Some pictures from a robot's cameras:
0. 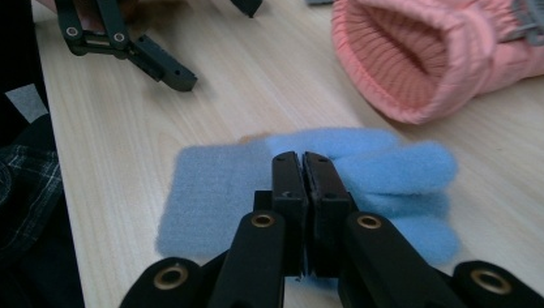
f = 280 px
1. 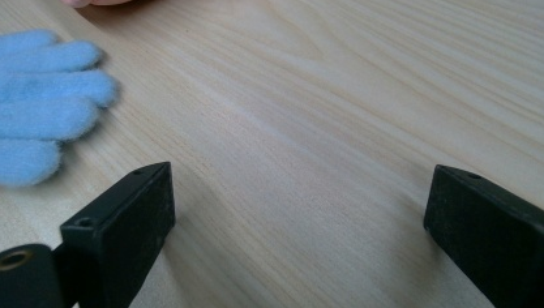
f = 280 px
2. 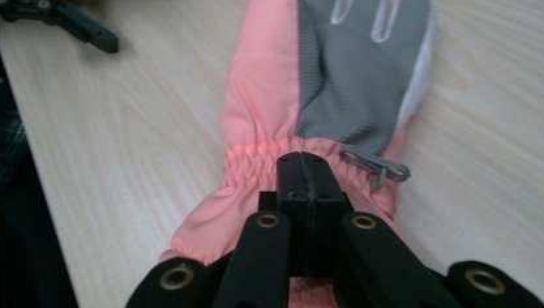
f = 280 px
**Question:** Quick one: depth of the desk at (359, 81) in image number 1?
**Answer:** 12.9 cm

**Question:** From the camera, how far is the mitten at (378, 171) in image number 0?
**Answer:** 10.0 cm

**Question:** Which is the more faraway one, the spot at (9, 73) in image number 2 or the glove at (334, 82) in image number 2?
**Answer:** the spot at (9, 73) in image number 2

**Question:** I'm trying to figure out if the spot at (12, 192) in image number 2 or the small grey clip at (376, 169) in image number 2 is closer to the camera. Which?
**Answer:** the small grey clip at (376, 169) in image number 2

